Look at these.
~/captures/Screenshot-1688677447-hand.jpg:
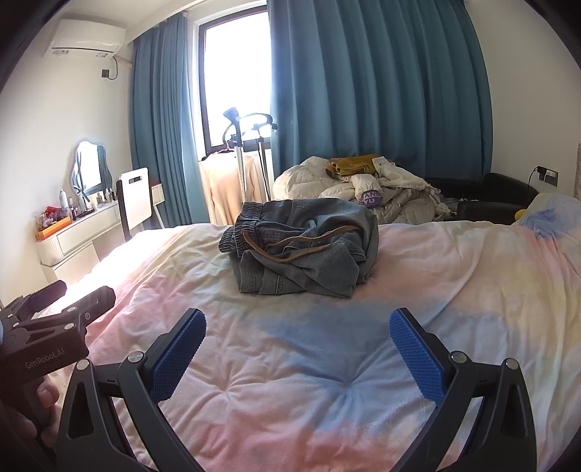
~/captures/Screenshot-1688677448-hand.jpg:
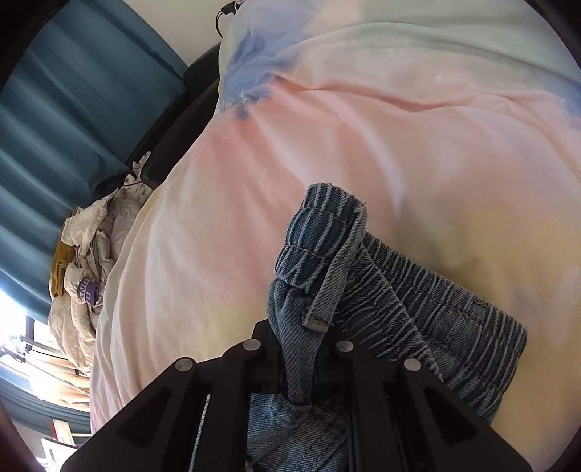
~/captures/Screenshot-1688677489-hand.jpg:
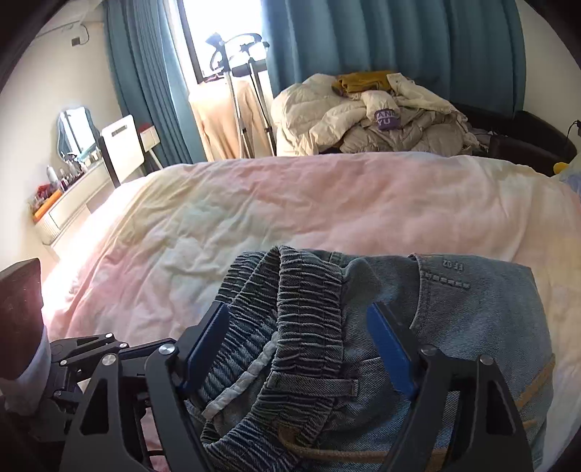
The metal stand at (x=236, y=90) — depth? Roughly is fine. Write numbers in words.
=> One thousand twenty-nine millimetres.
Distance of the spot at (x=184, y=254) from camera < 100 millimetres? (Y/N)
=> N.
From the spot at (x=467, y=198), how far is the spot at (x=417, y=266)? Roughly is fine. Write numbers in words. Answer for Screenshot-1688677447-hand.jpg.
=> One thousand four hundred twenty-four millimetres.
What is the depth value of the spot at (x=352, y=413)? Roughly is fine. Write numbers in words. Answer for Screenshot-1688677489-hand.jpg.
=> One hundred three millimetres.
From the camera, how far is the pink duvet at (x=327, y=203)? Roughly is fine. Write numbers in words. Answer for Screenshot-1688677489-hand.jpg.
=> Three hundred thirty millimetres.
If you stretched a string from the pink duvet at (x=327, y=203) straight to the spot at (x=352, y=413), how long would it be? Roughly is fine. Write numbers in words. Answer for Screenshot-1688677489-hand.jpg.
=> Two hundred eighty millimetres.
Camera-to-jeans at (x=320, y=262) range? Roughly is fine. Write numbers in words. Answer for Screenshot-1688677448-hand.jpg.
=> Ninety millimetres.
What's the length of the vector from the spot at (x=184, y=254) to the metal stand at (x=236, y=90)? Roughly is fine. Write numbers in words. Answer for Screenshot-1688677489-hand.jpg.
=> One thousand one hundred sixty-two millimetres.
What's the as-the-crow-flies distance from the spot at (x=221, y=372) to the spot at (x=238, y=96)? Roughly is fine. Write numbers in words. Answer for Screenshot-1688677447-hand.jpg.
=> One thousand eight hundred twenty-eight millimetres.
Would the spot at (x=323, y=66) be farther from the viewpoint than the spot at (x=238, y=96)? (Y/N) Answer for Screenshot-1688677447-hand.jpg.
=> N.
